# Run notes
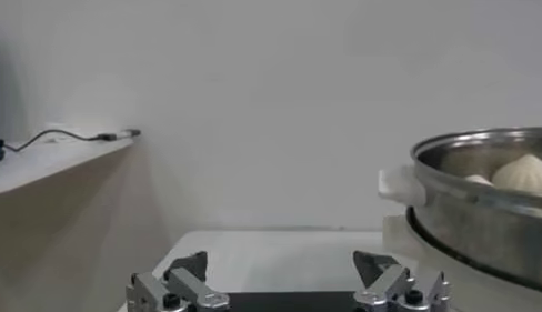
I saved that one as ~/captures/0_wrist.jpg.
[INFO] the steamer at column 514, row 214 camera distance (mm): 263
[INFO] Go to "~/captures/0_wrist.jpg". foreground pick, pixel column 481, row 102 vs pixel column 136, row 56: pixel column 481, row 102
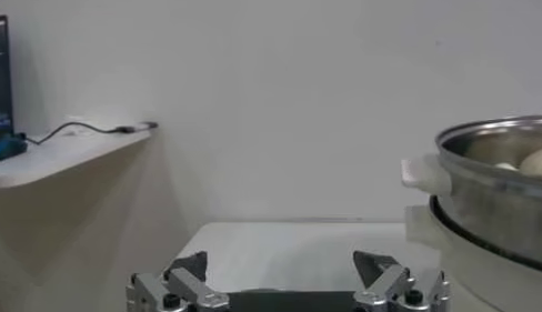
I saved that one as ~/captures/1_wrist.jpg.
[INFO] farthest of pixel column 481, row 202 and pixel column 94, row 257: pixel column 94, row 257
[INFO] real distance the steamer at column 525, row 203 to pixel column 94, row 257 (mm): 928
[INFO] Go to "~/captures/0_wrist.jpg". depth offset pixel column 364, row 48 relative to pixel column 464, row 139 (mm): 188
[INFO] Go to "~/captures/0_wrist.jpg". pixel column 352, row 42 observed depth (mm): 650
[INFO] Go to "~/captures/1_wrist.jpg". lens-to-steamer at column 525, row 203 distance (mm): 267
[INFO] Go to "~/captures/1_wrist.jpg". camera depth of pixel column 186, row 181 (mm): 794
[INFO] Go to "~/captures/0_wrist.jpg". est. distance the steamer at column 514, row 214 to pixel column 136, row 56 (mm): 693
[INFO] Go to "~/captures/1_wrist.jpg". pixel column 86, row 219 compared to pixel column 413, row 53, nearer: pixel column 413, row 53
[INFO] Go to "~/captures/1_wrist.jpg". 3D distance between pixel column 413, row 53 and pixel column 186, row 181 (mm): 513
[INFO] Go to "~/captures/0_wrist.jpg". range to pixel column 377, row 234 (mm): 698
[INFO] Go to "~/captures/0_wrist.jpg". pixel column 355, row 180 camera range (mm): 706
